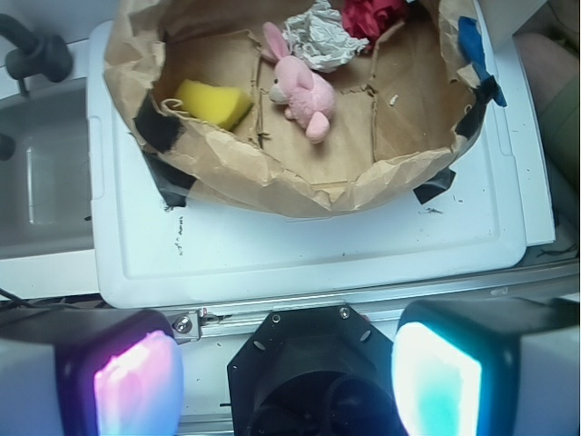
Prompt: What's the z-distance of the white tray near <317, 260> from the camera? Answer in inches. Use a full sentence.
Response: From where the picture was taken, the white tray near <317, 260> is about 11.0 inches away.

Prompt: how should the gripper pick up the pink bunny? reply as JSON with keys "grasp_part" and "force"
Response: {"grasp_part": "body", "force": "gentle"}

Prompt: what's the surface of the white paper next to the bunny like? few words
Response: crumpled and wrinkled

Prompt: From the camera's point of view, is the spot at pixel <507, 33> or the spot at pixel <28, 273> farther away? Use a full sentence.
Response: Comparing how far the spot at pixel <28, 273> and the spot at pixel <507, 33> are from the camera, the farther is the spot at pixel <28, 273>.

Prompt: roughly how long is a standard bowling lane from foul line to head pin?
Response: It's about 18.3 metres (60 feet) long.

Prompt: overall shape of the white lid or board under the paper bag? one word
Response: rectangular

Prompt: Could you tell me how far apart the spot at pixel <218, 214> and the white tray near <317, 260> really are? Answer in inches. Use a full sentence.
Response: The 3D distance between the spot at pixel <218, 214> and the white tray near <317, 260> comes to 4.0 inches.

